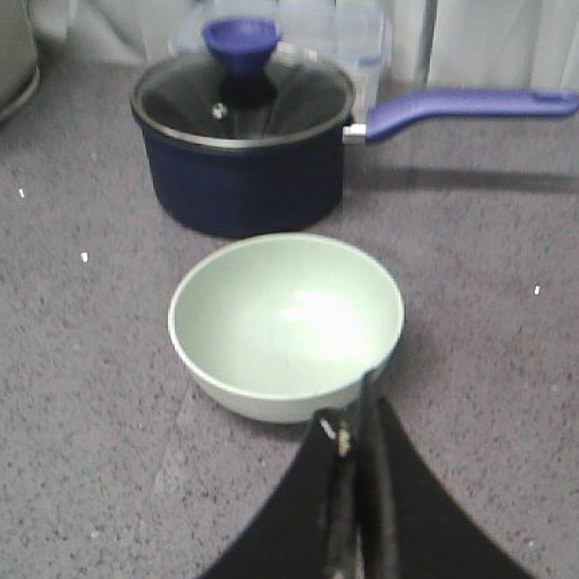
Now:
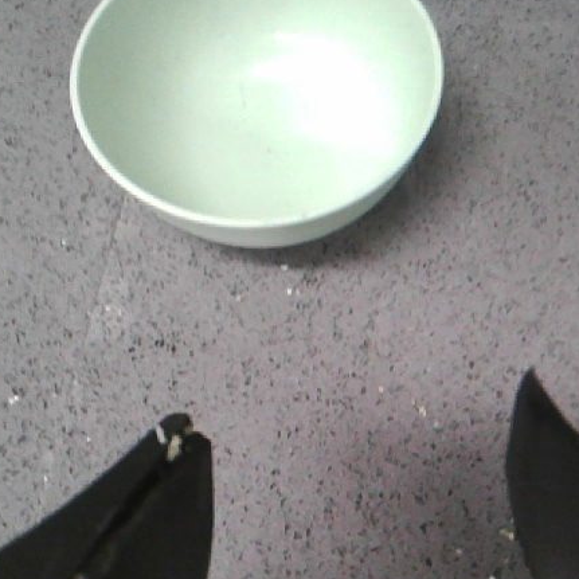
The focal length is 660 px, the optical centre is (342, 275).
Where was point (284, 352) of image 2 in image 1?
hidden
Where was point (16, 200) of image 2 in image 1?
[108, 398]
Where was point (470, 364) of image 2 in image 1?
hidden
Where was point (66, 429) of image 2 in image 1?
[133, 555]
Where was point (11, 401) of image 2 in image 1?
[93, 535]
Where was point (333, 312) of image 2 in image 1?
hidden
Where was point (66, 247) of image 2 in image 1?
[141, 429]
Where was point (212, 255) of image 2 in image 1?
[245, 435]
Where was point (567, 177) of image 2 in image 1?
[496, 386]
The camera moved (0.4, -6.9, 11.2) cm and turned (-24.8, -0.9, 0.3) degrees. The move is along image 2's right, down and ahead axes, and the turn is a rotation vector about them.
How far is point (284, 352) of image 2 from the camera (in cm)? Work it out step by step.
In image 1: hidden, so can't triangulate
Depth ≈ 25.6 cm
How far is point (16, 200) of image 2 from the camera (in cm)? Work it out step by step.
In image 1: (108, 398)
Lens distortion: small
Corrected for the turn = (108, 398) rotated by (24.8, 0.9, -0.3) degrees = (116, 109)
Disparity in x = 116 − 16 = 100 px
Pixels from centre = 116 − 342 = -226 px
Depth = (focal length × move right − pixels from centre × move ahead) / disparity = (660 × 0.4 − (-226) × 11.2) / 100 = (264 − (-2531.2)) / 100 = 2795.2 / 100 = 28.0 cm
